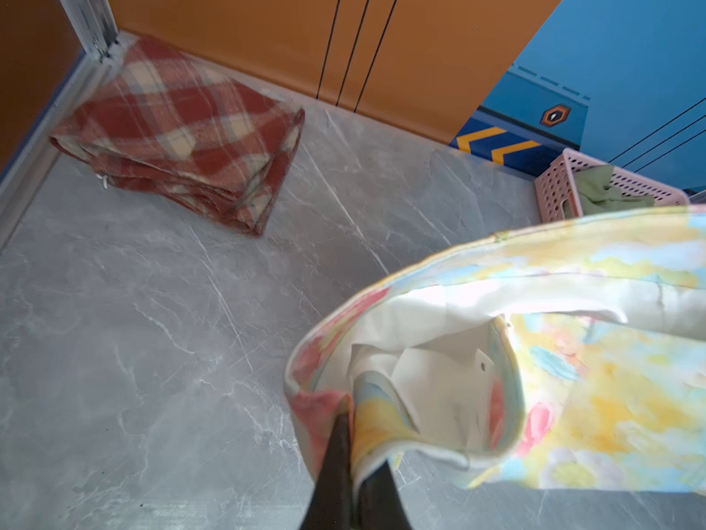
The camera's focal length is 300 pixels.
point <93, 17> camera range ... 43.8 cm.
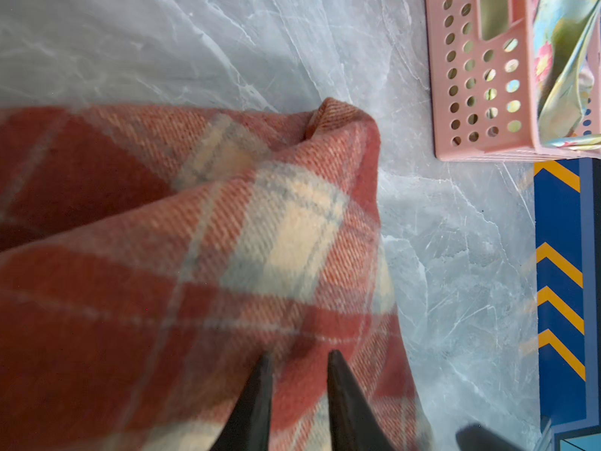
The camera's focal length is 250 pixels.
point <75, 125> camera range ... 8.8 cm.
